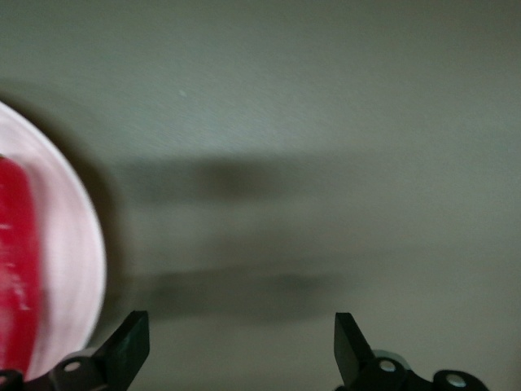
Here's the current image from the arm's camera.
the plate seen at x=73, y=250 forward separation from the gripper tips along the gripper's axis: 23 millimeters
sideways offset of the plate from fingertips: 101 millimeters to the left
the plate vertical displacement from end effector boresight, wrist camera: 30 millimeters up
